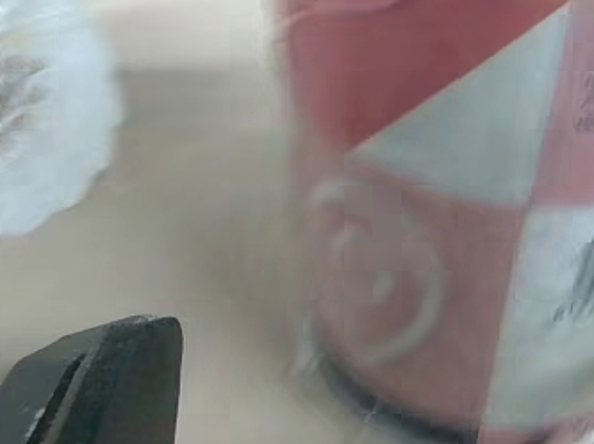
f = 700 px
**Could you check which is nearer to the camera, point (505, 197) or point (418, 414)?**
point (505, 197)

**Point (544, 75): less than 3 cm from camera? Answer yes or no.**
no

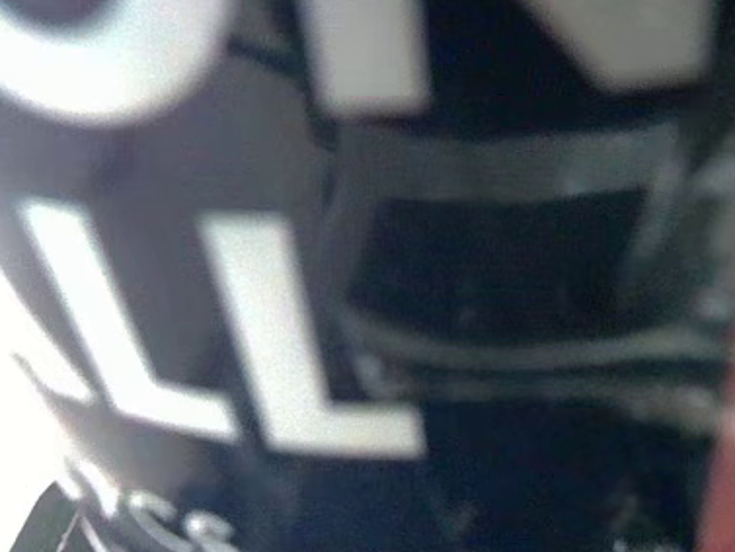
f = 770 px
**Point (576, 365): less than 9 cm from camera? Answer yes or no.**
yes

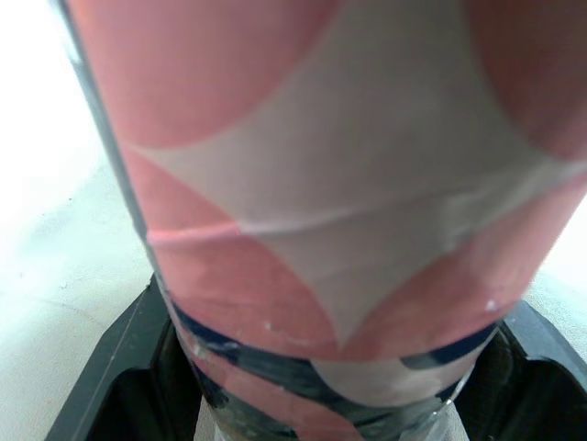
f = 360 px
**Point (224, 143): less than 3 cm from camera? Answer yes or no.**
no

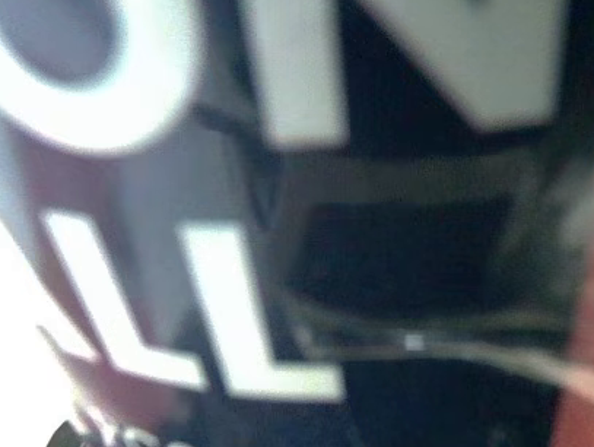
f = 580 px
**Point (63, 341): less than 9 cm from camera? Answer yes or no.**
yes

